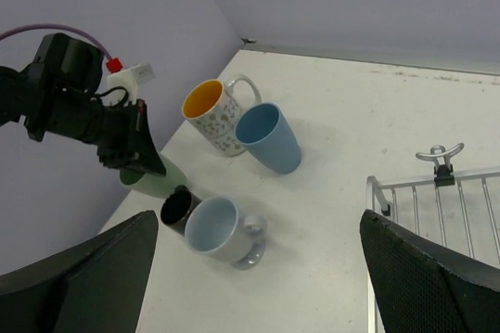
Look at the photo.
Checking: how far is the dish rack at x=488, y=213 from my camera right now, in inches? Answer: 16.3 inches
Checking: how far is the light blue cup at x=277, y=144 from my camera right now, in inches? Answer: 20.8 inches
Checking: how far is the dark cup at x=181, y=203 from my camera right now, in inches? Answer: 22.5 inches
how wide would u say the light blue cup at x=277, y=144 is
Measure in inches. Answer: 2.6 inches
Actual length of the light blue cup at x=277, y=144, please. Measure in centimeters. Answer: 11.6 centimeters
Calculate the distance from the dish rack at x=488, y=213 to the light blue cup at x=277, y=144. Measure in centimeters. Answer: 27.7 centimeters
